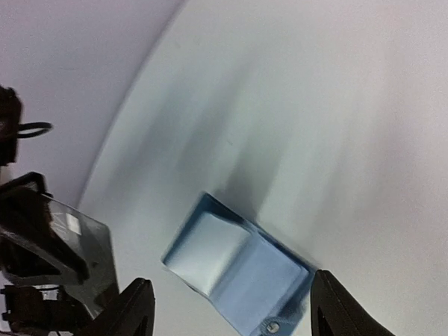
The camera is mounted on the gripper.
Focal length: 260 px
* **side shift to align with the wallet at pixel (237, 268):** right: 0.011 m
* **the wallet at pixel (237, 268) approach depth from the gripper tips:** 0.109 m
